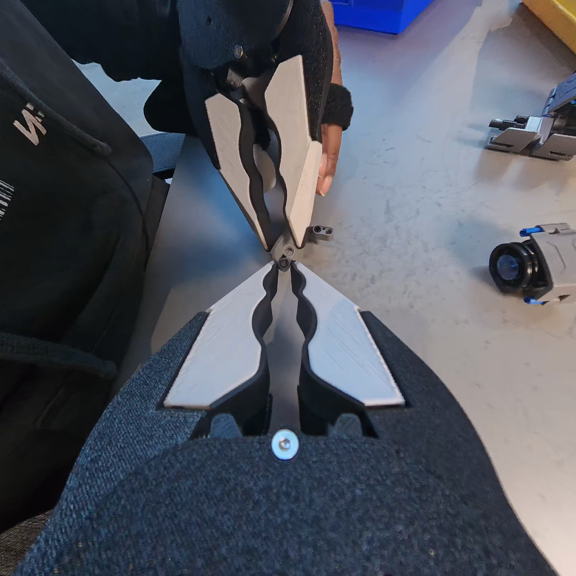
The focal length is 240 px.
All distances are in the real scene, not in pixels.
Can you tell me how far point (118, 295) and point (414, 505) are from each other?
198 mm

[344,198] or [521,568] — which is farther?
[344,198]

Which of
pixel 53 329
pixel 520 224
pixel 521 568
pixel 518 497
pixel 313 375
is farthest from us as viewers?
pixel 520 224

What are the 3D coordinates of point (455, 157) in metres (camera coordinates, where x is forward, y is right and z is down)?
(0.208, 0.144, -0.112)

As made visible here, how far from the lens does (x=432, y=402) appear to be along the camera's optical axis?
64 mm

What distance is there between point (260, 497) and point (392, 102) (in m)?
0.33

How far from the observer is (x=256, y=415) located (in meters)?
0.16

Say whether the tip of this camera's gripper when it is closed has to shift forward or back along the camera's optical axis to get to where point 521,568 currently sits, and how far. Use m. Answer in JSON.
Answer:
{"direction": "back", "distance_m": 0.113}

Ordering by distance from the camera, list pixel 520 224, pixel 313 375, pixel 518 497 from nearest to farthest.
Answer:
1. pixel 313 375
2. pixel 518 497
3. pixel 520 224

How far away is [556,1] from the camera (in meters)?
0.22

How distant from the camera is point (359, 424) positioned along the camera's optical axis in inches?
2.30

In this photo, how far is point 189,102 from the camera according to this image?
0.518ft

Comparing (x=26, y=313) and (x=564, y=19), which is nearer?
(x=26, y=313)

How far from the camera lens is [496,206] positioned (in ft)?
0.60

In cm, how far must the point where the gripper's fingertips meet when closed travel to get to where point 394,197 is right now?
11.9

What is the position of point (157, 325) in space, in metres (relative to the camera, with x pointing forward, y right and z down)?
(0.195, -0.106, 0.030)

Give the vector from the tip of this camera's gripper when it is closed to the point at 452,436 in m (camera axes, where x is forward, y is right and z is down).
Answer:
(-0.096, 0.039, 0.049)

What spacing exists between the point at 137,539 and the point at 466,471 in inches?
2.49

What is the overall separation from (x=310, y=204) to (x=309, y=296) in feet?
0.26

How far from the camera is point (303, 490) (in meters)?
0.04

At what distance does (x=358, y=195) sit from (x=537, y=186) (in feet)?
0.43

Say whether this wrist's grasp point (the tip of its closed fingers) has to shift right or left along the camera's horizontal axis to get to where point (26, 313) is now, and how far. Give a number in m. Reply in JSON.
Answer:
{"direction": "left", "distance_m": 0.142}

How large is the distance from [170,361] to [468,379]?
0.16 metres

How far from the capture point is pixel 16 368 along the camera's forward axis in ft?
0.42

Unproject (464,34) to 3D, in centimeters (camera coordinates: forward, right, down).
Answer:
(26.9, 19.7, -28.3)

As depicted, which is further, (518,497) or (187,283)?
(187,283)

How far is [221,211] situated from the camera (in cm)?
23.1
